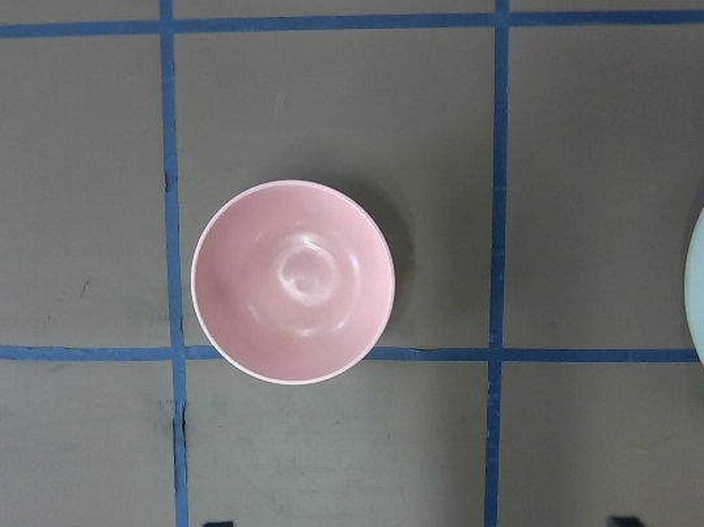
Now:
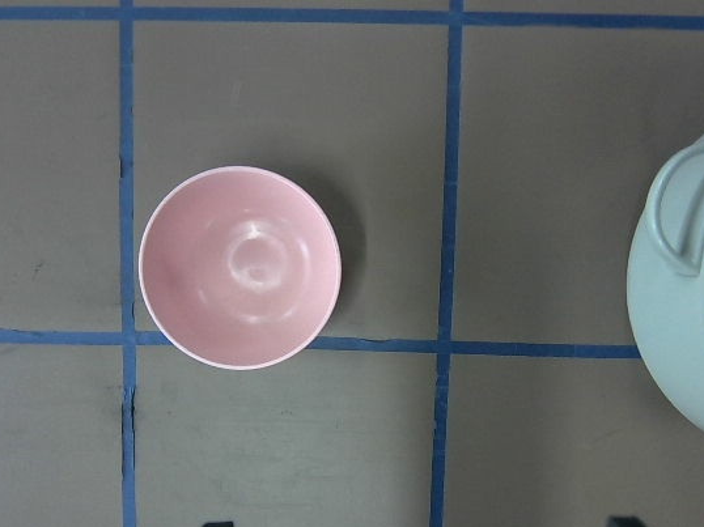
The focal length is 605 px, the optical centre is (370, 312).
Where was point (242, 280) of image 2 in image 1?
[293, 293]
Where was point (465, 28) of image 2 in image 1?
[511, 29]
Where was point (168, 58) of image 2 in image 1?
[210, 70]
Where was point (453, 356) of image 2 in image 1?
[504, 363]
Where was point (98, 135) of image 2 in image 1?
[143, 150]
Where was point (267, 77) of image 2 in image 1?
[311, 87]
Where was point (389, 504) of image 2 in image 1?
[443, 513]
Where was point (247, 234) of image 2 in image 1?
[297, 247]
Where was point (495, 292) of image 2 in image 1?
[547, 298]
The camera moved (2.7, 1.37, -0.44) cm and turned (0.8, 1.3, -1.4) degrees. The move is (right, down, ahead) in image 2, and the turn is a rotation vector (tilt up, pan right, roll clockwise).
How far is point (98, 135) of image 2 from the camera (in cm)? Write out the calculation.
In image 1: (143, 150)
Lens distortion: small
Corrected for the turn = (143, 150) rotated by (-0.8, -1.3, 1.4) degrees = (132, 152)
Parallax in x = 132 - 98 = 34 px
Pixels from centre = 132 - 370 = -238 px
Depth = (focal length * move right - pixels from centre * move ahead) / parallax = (605 * 2.7 - (-238) * (-0.44)) / 34 = (1633.5 - 104.72) / 34 = 1528.78 / 34 = 45.0 cm
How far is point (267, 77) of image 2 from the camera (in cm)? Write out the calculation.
In image 1: (311, 87)
Lens distortion: small
Corrected for the turn = (311, 87) rotated by (-0.8, -1.3, 1.4) degrees = (303, 95)
Parallax in x = 303 - 267 = 36 px
Pixels from centre = 303 - 370 = -67 px
Depth = (focal length * move right - pixels from centre * move ahead) / parallax = (605 * 2.7 - (-67) * (-0.44)) / 36 = (1633.5 - 29.48) / 36 = 1604.02 / 36 = 44.6 cm
